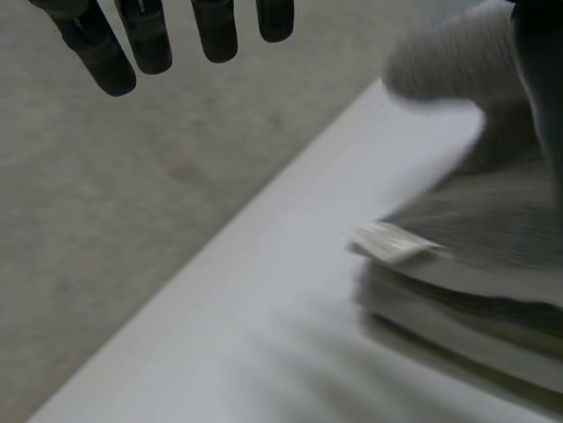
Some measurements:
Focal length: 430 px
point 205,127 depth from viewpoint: 0.69 meters
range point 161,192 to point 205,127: 0.12 meters
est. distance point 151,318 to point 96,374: 0.09 meters
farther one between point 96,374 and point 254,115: Point 254,115
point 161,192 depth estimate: 0.65 meters
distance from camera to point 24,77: 0.57 meters
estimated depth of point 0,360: 0.56 meters
